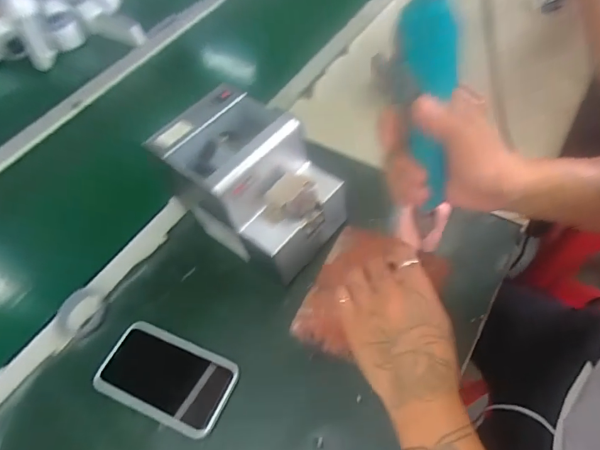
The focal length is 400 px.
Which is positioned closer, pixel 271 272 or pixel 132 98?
pixel 271 272

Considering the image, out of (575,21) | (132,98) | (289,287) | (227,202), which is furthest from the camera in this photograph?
(132,98)

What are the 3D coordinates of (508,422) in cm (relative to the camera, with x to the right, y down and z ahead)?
(26.8, 25.3, 48.4)

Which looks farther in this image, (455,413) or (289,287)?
(289,287)

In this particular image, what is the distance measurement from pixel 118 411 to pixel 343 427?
239 millimetres

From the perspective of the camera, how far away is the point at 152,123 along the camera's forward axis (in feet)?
3.221

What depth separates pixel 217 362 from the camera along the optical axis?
44.5 cm

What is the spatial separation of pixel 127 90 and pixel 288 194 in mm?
622

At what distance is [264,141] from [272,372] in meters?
0.248

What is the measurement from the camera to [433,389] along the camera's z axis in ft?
1.011

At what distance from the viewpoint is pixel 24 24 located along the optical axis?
84.2cm

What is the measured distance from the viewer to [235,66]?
1728mm

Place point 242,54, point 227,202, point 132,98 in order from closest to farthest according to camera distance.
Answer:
1. point 227,202
2. point 132,98
3. point 242,54

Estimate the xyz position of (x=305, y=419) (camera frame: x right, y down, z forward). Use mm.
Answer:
(8, 196, 404)

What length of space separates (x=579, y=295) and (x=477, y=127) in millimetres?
931

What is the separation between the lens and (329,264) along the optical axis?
444 mm

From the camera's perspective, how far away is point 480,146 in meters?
0.293

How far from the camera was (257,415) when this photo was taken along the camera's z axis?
41.2 centimetres

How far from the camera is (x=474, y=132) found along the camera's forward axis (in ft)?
0.941

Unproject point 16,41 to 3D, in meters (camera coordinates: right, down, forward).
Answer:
(-0.549, -0.361, 0.866)

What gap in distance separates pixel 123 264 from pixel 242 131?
0.230 m

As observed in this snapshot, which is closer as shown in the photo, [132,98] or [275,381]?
[275,381]

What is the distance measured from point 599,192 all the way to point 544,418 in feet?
0.979
